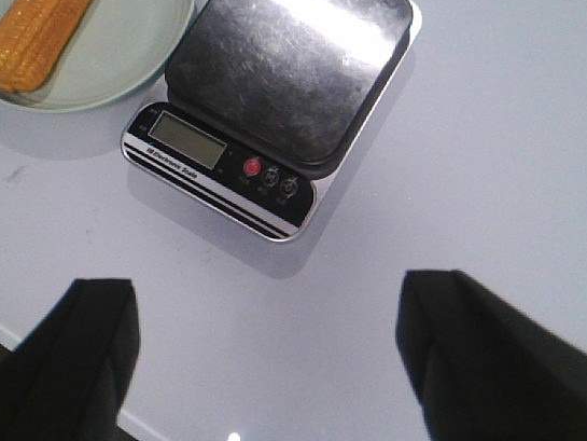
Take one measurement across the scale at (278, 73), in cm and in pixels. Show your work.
True size ≈ 14.1 cm
Opposite edges: (187, 32), (359, 131)
Size in pixels = sqrt((359 - 187)^2 + (131 - 32)^2) = 198 px
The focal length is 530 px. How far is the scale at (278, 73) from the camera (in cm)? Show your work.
Depth = focal length * true size / size in pixels = 530 * 14.1 / 198 = 37.7 cm
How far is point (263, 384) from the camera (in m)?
0.339
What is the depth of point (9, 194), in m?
0.394
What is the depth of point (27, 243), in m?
0.381
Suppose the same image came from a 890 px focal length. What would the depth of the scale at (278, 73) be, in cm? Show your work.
Depth = focal length * true size / size in pixels = 890 * 14.1 / 198 = 63.4 cm
